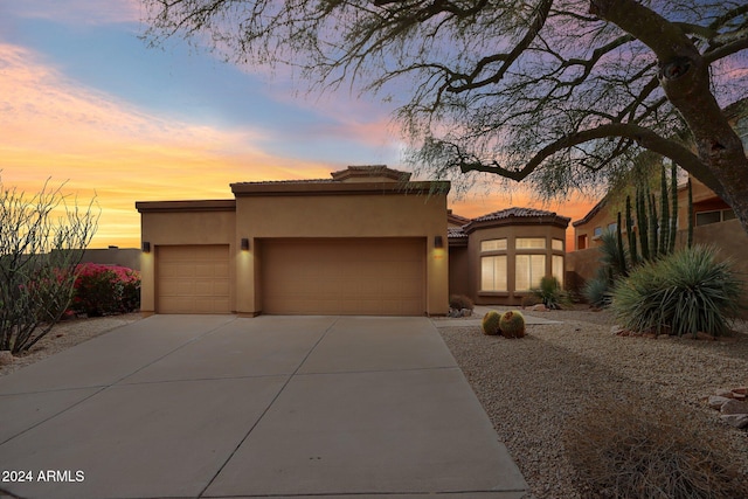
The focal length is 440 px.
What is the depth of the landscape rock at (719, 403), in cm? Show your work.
Edge pixels: (706, 398), (727, 402)
Actual size ≈ 23.3 cm
Size in the image = √((727 − 706)² + (402 − 398)²) = 21 px
Depth = focal length × actual size ÷ size in the image = 440 × 23.3 ÷ 21 = 488.2 cm
